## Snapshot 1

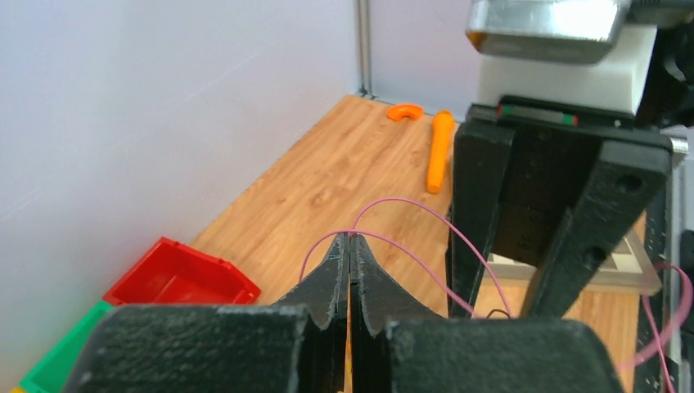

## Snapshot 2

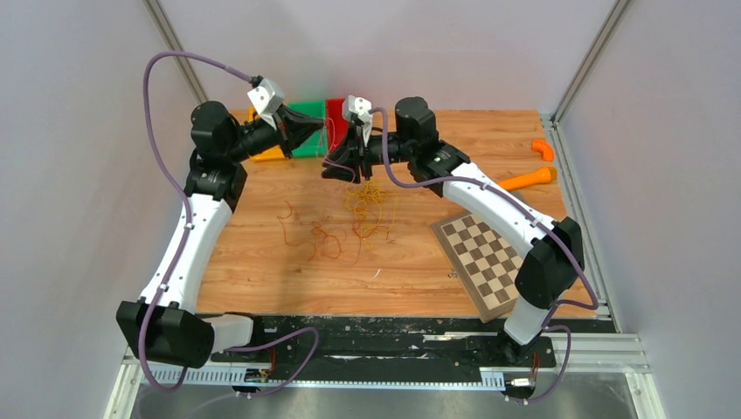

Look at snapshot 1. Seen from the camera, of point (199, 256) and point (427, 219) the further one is point (427, 219).
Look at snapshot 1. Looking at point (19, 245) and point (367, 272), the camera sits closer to point (367, 272).
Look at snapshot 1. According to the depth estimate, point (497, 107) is 14.8 centimetres from the camera.
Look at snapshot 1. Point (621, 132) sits 12.7 centimetres from the camera.
